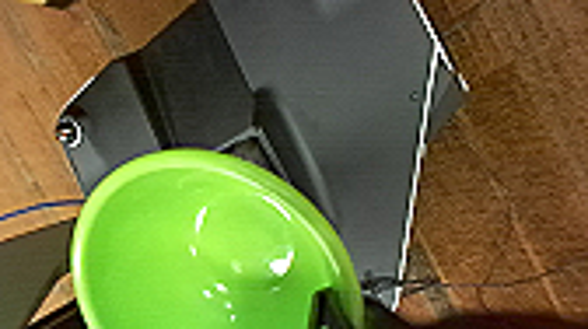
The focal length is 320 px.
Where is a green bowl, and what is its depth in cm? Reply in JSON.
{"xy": [211, 250], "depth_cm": 15.7}
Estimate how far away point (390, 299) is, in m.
0.419
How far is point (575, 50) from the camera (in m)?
0.548
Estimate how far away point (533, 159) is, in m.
0.605
